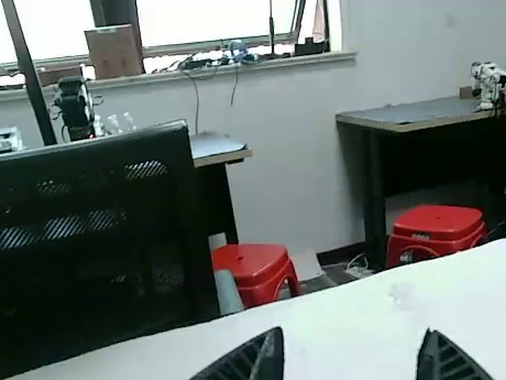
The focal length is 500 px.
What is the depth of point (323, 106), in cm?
218.7
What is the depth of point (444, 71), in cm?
233.1
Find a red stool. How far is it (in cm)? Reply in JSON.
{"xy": [260, 267], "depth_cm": 152.5}
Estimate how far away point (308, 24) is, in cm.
213.1
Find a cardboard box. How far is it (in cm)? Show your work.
Location: (116, 57)
Edges: (90, 57), (136, 47)
Apparent size = √((136 - 90)² + (57 - 47)²) = 47 px
Actual size ≈ 17.1 cm
Distance from the camera = focal length × actual size / apparent size = 500 × 17.1 / 47 = 181.9 cm
